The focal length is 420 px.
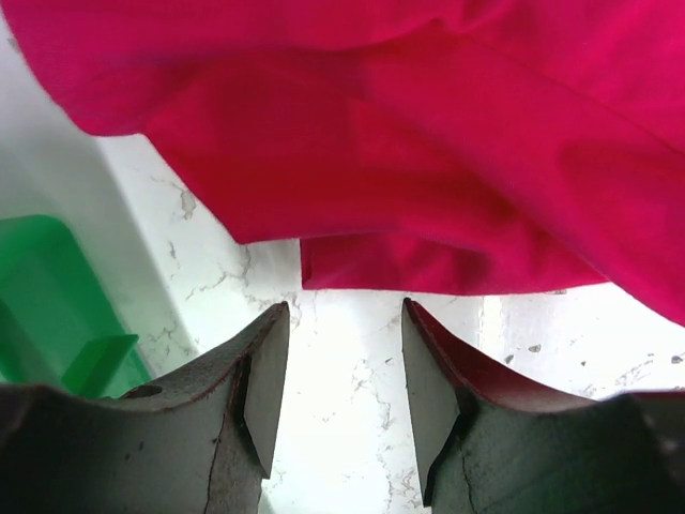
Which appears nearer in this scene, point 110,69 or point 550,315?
point 110,69

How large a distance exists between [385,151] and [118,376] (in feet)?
0.391

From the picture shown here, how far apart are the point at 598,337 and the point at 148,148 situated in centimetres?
19.5

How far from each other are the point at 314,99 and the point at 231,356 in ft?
0.252

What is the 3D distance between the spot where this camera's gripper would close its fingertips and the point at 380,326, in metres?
0.033

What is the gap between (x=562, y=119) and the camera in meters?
0.123

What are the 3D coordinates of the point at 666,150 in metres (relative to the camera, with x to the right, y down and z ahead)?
(0.094, -0.032, 0.122)

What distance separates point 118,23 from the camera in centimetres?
8.8

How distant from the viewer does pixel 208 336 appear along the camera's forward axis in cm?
17.7

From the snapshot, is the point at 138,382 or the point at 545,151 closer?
the point at 545,151

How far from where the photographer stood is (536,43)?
0.363 feet

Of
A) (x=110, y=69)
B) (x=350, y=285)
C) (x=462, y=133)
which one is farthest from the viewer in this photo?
(x=350, y=285)

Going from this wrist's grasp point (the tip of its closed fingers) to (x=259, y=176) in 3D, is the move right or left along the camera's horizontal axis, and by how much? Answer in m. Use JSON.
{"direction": "left", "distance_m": 0.027}

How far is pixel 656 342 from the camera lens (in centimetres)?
18.7

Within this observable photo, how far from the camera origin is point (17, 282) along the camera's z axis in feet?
0.386

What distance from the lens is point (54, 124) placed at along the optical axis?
0.127 meters

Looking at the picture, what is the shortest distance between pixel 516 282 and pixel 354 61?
98 millimetres

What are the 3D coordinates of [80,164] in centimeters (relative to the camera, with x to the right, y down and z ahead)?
(-8.7, -3.1, 13.4)

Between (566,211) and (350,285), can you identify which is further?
(350,285)

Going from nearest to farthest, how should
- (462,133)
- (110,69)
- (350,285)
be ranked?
(110,69), (462,133), (350,285)

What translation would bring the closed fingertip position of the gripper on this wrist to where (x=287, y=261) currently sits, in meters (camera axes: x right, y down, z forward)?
(-0.021, -0.017, 0.008)

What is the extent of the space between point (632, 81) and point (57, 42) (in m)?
0.145

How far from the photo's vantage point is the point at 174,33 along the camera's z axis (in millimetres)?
89

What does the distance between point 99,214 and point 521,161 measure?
0.461 feet

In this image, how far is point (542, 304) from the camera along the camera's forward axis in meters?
0.173

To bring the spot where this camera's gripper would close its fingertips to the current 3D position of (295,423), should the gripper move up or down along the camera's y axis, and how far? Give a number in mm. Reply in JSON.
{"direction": "down", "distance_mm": 64}

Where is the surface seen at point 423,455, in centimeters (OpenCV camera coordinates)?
(1.9, 5.0, 10.6)
